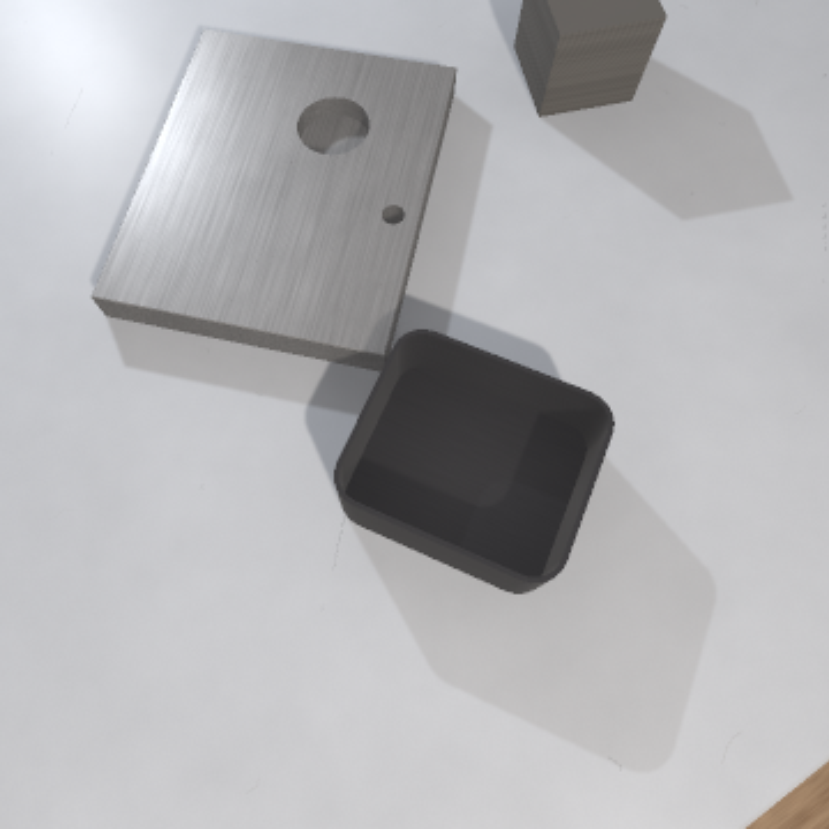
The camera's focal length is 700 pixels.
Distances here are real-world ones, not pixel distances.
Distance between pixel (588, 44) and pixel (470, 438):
181 millimeters
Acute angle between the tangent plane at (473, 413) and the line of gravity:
90 deg
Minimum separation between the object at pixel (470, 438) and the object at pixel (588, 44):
144 millimeters
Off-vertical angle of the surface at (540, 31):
0 deg
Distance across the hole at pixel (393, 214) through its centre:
10 millimeters
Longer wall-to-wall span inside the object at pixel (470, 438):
82 millimeters
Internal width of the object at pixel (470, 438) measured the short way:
70 millimeters
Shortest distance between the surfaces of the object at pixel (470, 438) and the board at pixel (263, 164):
5 millimeters
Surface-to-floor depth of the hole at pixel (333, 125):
11 millimeters
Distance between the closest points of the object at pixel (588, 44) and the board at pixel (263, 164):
37 millimeters
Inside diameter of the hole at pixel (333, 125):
34 millimeters
